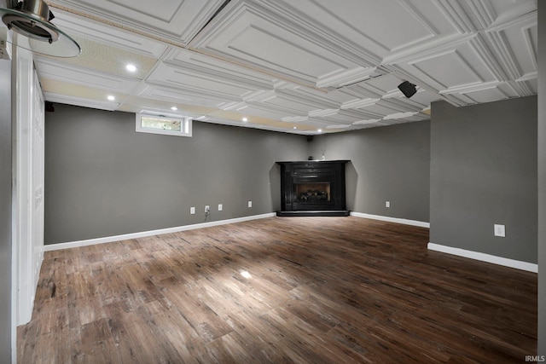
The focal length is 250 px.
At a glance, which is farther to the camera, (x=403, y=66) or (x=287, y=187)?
(x=287, y=187)

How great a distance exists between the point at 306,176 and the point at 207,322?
5.08 metres

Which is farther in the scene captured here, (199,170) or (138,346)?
(199,170)

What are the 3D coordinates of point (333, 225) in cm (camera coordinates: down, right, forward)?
(98, 137, 550)

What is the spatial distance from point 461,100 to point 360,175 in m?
3.35

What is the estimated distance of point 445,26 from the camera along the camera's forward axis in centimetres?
169

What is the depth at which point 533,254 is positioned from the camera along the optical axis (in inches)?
117

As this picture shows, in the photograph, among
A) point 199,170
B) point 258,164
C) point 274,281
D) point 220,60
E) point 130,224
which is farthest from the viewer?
point 258,164

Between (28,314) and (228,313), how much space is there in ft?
5.34

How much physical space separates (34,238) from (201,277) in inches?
67.5

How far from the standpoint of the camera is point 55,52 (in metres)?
1.07

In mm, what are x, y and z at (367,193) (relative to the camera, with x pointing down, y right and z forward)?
(307, 2420, 6301)

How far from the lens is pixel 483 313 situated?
6.90 ft

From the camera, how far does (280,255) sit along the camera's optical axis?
11.7 feet

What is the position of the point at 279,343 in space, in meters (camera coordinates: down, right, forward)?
(1.15, 0.05, 1.75)

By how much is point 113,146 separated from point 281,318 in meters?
3.97

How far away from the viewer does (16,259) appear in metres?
1.68

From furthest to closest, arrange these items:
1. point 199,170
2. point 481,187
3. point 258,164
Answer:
point 258,164
point 199,170
point 481,187

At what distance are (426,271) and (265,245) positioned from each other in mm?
2244

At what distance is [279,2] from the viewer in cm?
146

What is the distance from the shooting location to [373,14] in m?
1.58

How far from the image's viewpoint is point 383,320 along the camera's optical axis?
2.01m

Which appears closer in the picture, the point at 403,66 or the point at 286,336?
the point at 286,336
